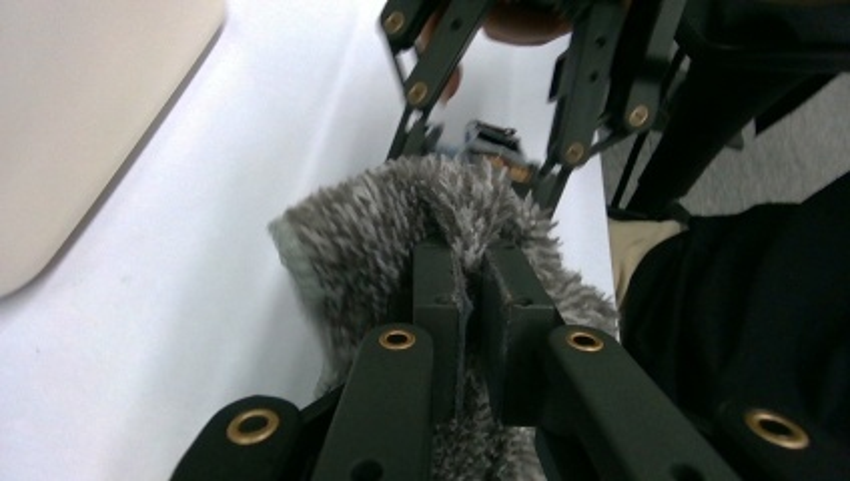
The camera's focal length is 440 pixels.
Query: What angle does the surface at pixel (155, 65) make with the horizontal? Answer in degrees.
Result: ~86°
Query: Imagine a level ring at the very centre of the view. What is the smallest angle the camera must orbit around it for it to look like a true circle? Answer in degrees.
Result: ~28°
